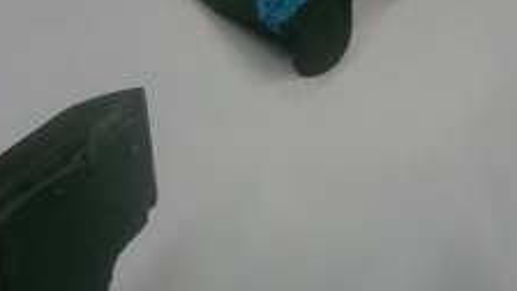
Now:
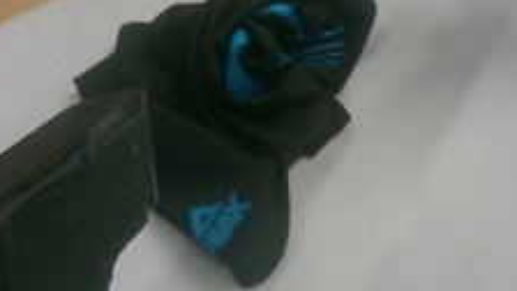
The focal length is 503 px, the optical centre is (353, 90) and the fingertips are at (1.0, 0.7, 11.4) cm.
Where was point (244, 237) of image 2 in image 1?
[307, 23]
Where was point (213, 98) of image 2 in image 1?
out of view
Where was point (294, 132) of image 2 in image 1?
out of view
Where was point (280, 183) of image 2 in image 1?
out of view
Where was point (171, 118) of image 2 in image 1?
out of view
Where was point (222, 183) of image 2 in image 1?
out of view
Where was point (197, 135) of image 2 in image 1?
out of view
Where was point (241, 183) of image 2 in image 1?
out of view
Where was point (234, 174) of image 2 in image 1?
out of view
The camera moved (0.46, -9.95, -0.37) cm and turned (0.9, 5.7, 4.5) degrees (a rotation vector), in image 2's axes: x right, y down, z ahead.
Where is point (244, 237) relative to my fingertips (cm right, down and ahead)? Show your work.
Match in image 1: (307, 23)
Lens distortion: small
With the camera's turn undone = (307, 23) rotated by (-0.9, -5.7, -4.5) degrees = (251, 36)
Parallax in y = 36 - 237 = -201 px
Pixels from centre = 36 - 90 = -54 px
Depth = (focal length · move down - pixels from centre · move ahead) / parallax = (503 · (-9.95) - (-54) · (-0.37)) / (-201) = (-5004.85 - 19.98) / (-201) = -5024.83 / (-201) = 25.0 cm
Right of the camera = (x - centre x) · depth / focal length = (244 - 353) · 25.0 / 503 = -5.4 cm
Down from the camera = (y - centre y) · depth / focal length = (237 - 90) · 25.0 / 503 = 7.3 cm
From the fingertips = (right, down, depth) - fingertips = (-5.4, 7.3, 25.0) - (1.0, 0.7, 11.4) = (-6.4, 6.6, 13.6) cm
Would the fingertips close on that exact spot? no
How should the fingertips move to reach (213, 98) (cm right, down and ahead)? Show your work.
Match in image 1: out of view, so can't triangulate
Depth ≈ 27.7 cm
Right of the camera = (x - centre x) · depth / focal length = (213 - 353) · 27.7 / 503 = -7.7 cm
Down from the camera = (y - centre y) · depth / focal length = (98 - 90) · 27.7 / 503 = 0.4 cm
From the fingertips = (right, down, depth) - fingertips = (-7.7, 0.4, 27.7) - (1.0, 0.7, 11.4) = (-8.7, -0.3, 16.3) cm
Would the fingertips close on that exact spot? no
